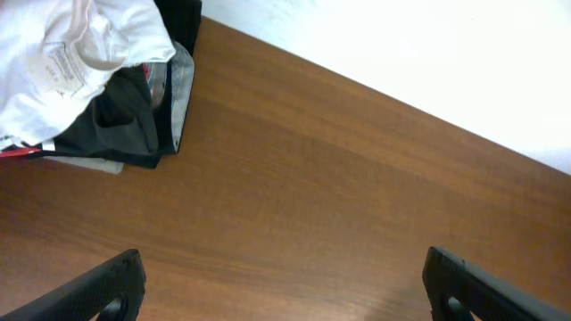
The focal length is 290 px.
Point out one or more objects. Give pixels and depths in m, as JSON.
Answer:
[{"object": "crumpled white T-shirt", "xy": [76, 45], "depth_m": 0.311}, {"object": "black garment", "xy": [134, 125], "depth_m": 0.340}, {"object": "grey garment", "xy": [183, 89], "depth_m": 0.449}]

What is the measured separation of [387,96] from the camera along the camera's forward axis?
0.616 meters

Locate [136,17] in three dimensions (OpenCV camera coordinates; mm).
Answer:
(-181, -173, 345)

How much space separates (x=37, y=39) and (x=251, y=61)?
0.309 m

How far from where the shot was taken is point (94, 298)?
0.234 ft

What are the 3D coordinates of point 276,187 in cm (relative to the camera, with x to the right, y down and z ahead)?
(-1.9, 4.5, 50.0)

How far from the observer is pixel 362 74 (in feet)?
1.876

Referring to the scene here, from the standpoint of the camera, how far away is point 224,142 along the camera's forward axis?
488 millimetres

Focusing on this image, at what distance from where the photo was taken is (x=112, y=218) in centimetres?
41.4

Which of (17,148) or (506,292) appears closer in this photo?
(506,292)

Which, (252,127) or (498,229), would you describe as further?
(498,229)

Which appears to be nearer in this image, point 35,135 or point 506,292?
point 506,292

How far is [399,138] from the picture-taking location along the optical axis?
0.603 m

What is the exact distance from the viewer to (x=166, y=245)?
0.428 meters

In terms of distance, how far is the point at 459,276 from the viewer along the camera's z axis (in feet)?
0.252

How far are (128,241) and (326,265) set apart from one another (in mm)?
315

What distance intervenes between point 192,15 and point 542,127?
713mm

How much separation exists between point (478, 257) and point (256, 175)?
50.3 centimetres
